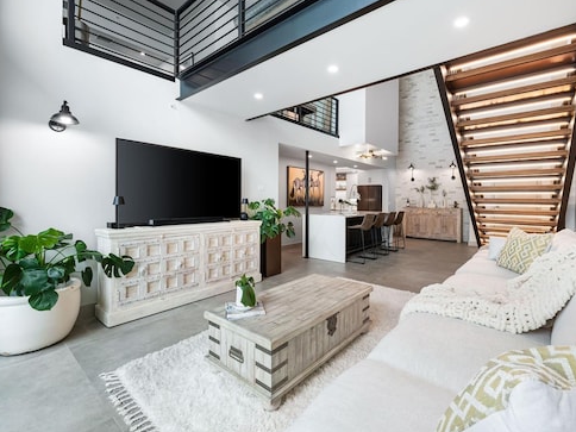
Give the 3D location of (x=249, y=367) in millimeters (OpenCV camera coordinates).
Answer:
(-216, 900, 1737)

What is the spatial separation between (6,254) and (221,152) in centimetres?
255

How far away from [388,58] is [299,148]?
327 centimetres

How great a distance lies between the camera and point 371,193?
361 inches

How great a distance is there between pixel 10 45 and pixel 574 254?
465 centimetres

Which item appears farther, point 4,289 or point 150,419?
point 4,289

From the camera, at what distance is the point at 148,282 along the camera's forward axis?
3051mm

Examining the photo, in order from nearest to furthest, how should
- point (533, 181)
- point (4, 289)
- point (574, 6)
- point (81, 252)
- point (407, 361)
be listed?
point (407, 361) < point (574, 6) < point (4, 289) < point (81, 252) < point (533, 181)

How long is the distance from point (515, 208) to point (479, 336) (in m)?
3.39

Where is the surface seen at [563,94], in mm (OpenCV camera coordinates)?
(2658, -1172, 2331)

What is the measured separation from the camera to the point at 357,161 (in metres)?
7.23

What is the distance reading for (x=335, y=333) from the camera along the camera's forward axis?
2076 millimetres

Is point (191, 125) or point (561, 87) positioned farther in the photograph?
point (191, 125)

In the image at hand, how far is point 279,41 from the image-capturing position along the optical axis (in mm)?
2378

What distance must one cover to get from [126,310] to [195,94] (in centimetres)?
257

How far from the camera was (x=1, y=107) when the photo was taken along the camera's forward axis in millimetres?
2647

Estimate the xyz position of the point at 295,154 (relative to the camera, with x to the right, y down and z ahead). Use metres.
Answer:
(0.23, -1.46, 6.31)

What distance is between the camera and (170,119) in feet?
12.1

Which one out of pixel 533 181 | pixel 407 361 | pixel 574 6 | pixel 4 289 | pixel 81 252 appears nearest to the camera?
pixel 407 361

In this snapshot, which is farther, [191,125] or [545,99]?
[191,125]

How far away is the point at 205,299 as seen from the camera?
349cm

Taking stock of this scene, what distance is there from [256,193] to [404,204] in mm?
5818

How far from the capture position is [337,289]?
2.35m
